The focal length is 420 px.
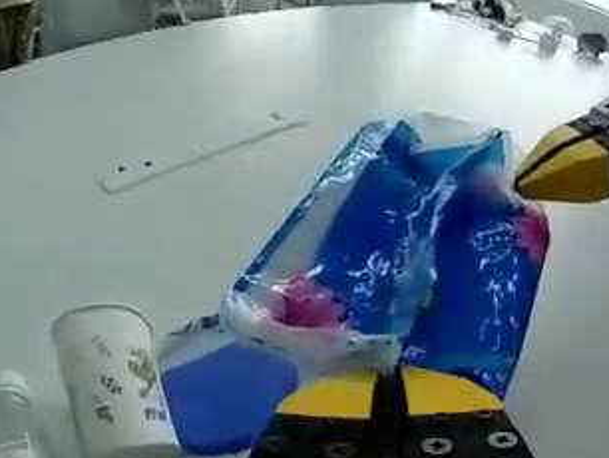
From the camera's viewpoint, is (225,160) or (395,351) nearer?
(395,351)

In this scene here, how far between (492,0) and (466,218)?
5.768 feet

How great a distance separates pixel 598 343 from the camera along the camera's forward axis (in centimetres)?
29.5

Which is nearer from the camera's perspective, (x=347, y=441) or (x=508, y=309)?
(x=347, y=441)

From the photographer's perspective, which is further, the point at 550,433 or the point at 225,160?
the point at 225,160

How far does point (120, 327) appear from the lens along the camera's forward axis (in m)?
0.218

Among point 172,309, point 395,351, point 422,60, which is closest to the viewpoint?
point 395,351

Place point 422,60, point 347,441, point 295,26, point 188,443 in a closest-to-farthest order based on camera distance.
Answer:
1. point 347,441
2. point 188,443
3. point 422,60
4. point 295,26

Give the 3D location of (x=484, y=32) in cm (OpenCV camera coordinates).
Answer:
(57.4, -64.3, 117.3)

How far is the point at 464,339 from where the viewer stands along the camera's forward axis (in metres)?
0.131

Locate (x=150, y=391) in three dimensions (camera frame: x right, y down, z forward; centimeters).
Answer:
(-8.8, 8.9, 20.8)

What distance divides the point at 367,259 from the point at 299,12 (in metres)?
1.153

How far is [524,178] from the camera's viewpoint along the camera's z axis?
187 millimetres

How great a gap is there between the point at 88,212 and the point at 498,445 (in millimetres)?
429

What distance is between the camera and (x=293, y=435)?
0.287 ft

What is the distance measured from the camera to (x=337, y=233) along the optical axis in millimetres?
153

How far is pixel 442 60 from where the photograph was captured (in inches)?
33.61

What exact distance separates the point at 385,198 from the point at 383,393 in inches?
3.07

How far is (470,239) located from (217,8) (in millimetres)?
2775

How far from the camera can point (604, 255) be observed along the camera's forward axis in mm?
380

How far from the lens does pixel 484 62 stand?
88.9 centimetres

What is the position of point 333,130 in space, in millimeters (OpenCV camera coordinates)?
(37, -133, 556)

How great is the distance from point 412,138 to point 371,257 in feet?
0.212
